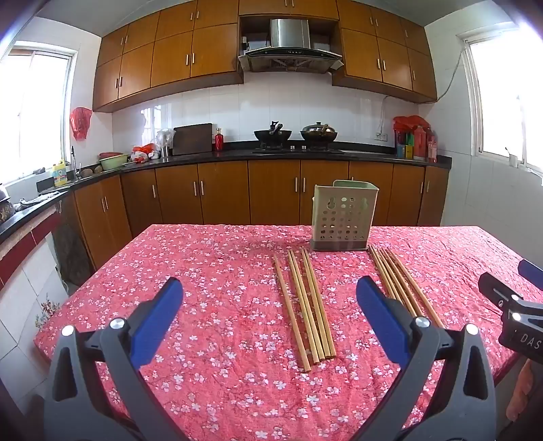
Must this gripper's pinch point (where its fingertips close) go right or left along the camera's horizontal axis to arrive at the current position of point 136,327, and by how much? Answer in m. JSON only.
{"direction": "left", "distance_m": 0.054}

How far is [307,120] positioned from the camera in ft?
5.989

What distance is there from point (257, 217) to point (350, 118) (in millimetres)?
1374

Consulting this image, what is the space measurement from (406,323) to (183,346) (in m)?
0.246

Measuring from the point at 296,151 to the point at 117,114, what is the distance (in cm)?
212.5

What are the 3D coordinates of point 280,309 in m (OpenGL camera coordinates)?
(0.014, -0.126, -0.280)

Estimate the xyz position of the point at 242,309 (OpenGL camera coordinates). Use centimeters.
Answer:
(-4.1, -12.7, -27.9)

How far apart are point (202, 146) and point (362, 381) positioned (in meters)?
2.042

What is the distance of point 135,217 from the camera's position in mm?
1573

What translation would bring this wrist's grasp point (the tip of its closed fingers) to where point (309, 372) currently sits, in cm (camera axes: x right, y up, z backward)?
(4.2, -13.0, -5.1)

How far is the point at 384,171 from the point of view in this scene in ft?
4.781

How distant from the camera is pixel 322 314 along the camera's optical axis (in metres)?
0.262

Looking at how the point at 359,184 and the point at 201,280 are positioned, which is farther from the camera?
the point at 359,184

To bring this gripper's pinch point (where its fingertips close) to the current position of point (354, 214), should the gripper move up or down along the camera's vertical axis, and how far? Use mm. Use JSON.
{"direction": "up", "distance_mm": 50}

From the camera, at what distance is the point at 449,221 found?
1497 mm

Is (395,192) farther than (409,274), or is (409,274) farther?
(395,192)

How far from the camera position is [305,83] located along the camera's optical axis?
1687 mm

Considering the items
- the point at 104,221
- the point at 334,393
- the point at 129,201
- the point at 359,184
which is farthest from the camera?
the point at 129,201

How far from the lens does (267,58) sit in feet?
4.352

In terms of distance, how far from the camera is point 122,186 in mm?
1461

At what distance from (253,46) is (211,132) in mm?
1002

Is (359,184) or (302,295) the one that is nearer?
(302,295)

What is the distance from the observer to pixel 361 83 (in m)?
1.494

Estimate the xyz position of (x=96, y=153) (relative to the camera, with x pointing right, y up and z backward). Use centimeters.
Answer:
(-187.7, 73.6, -157.5)

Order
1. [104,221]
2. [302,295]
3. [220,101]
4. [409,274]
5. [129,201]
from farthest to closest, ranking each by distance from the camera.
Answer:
1. [220,101]
2. [129,201]
3. [104,221]
4. [409,274]
5. [302,295]

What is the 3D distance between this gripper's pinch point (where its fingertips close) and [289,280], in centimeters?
22.6

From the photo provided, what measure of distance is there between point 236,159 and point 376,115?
1.548 m
